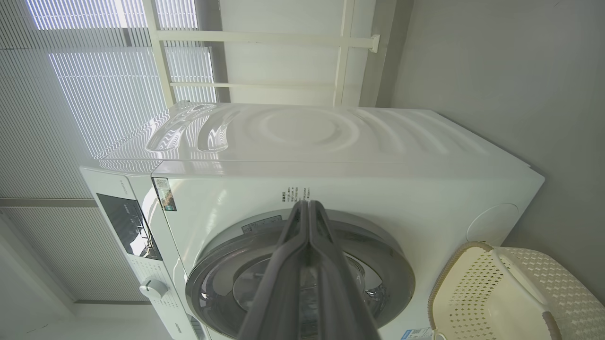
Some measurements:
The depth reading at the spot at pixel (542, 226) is 40.0 cm.
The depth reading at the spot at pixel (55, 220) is 148.5 cm.
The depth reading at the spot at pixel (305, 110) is 63.2 cm.
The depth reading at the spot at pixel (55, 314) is 180.7 cm.
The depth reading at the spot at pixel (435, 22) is 72.6 cm.
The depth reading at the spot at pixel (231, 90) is 108.4 cm.
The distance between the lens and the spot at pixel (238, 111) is 59.4 cm.
